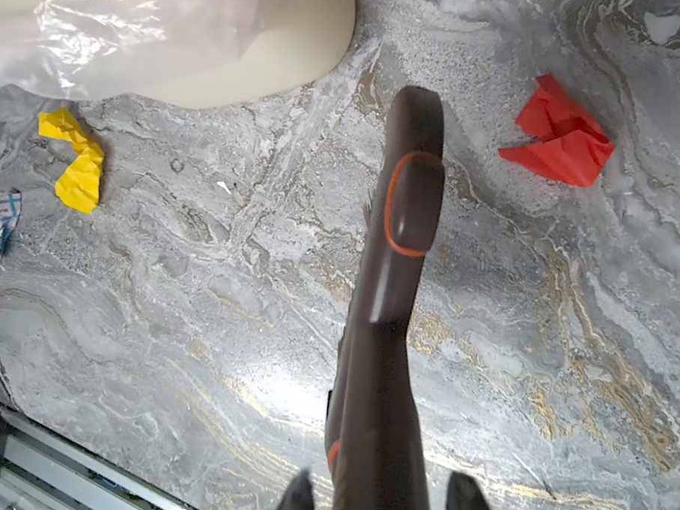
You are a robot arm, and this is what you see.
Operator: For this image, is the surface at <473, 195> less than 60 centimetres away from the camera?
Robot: yes
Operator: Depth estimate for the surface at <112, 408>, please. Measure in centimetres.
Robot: 46.7 centimetres
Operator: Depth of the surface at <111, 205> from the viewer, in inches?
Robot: 18.4 inches
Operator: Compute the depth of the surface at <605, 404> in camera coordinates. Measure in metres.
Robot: 0.303 metres
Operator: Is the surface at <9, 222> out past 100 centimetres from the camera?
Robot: no
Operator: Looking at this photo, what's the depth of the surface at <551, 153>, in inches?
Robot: 11.7 inches
